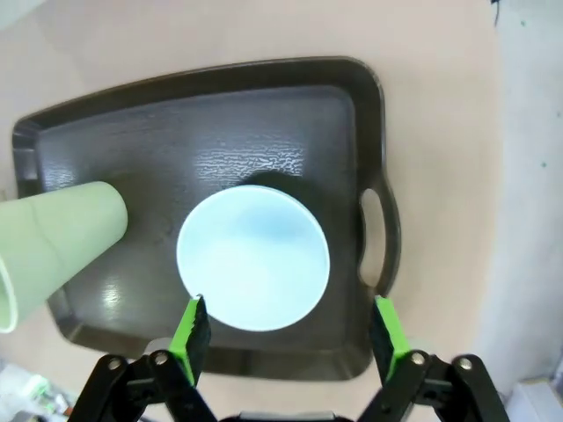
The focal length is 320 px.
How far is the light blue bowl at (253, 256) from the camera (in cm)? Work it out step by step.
Actual span ≈ 11.3 cm
Opposite edges: (199, 203), (309, 312)
Apparent span = √((309 - 199)² + (312 - 203)²) = 155 px
Depth = focal length × actual span / apparent span = 320 × 11.3 / 155 = 23.3 cm
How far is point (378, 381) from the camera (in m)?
0.316
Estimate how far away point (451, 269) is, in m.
0.269
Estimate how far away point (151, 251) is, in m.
0.297
